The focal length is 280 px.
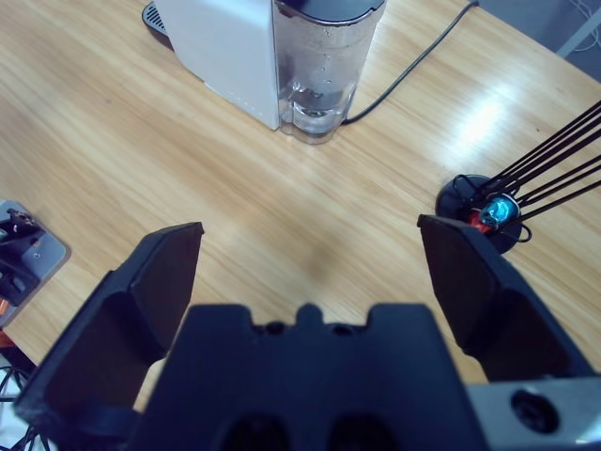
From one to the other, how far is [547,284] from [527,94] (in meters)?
0.29

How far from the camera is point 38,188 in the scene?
33.5cm

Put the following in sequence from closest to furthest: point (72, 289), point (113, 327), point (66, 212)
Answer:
point (113, 327) < point (72, 289) < point (66, 212)

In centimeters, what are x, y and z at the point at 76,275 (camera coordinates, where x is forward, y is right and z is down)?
(31.1, -26.1, 4.2)

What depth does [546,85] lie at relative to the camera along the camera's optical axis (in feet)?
1.42

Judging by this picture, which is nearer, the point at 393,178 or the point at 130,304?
the point at 130,304

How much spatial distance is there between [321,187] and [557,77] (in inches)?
17.43

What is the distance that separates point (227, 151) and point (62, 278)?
0.24 meters

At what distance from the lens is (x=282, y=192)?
356 millimetres

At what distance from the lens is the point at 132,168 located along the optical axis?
0.35 meters

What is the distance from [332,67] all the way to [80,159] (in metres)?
0.33

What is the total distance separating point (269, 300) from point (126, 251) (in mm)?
176

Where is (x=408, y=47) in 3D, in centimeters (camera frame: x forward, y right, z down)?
(43.4, 15.8, -29.9)

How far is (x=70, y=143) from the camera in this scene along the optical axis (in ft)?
1.16

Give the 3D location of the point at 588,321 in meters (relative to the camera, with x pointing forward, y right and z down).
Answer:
(0.337, 0.350, 0.104)

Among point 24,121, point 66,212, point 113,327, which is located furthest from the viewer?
point 24,121

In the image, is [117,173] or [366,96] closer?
[117,173]

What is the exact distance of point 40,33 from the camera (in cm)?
39.9

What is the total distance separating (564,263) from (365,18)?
379 mm

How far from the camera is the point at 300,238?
0.34 meters

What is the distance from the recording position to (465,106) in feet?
1.35

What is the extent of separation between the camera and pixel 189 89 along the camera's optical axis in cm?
38.7

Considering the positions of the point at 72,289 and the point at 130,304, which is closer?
the point at 130,304
